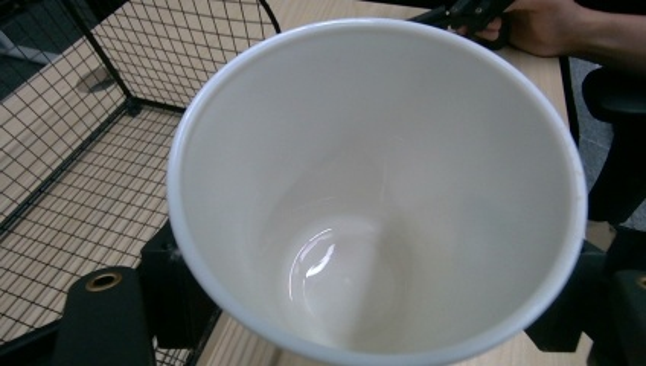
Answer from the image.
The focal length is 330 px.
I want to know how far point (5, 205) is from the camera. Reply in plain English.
Estimated at 0.289 m.
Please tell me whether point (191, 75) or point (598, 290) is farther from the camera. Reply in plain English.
Probably point (191, 75).
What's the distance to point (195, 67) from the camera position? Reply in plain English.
0.391 m, roughly.
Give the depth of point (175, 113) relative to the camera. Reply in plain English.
Its depth is about 0.346 m.
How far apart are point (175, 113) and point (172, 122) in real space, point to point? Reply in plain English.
Roughly 0.013 m.
